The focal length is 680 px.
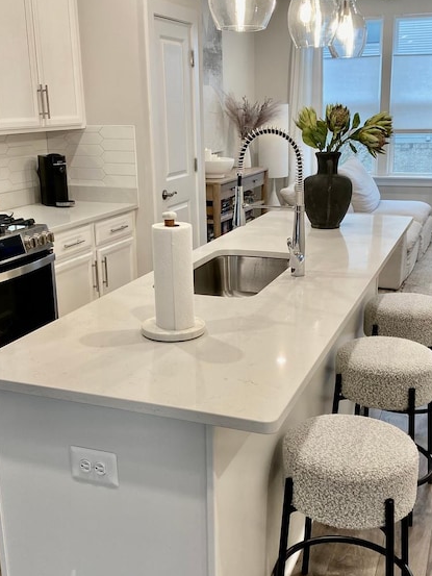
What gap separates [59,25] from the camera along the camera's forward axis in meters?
4.02

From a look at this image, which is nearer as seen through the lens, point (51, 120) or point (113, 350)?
point (113, 350)

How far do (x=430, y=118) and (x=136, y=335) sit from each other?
6971 millimetres

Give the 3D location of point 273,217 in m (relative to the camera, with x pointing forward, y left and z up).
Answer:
(3.76, -0.32, 0.39)

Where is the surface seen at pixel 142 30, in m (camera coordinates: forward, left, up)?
(4.14, 0.45, 1.57)

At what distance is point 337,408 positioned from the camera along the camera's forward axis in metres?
2.64

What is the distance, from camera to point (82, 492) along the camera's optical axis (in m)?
1.67

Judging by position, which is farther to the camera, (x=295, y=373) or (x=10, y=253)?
(x=10, y=253)

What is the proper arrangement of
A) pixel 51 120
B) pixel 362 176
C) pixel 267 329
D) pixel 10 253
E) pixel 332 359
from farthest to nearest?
pixel 362 176 → pixel 51 120 → pixel 10 253 → pixel 332 359 → pixel 267 329

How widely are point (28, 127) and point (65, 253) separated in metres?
0.76

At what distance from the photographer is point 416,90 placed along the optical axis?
793 centimetres

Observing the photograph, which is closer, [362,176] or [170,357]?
[170,357]

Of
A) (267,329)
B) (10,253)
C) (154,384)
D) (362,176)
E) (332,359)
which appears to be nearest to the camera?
(154,384)

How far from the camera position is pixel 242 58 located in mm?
7785

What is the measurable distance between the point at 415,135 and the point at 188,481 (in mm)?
7312

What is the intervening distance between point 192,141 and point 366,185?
2203 millimetres

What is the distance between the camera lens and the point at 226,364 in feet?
5.49

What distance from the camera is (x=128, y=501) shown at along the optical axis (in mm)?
1616

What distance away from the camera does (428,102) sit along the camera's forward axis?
7.91 metres

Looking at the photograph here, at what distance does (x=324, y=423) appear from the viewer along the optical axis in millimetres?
1979

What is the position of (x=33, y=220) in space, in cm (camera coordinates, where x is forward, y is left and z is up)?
(356, 96, 36)

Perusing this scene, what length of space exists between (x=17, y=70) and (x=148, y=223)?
1.23 m

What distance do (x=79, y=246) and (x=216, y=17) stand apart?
7.07ft
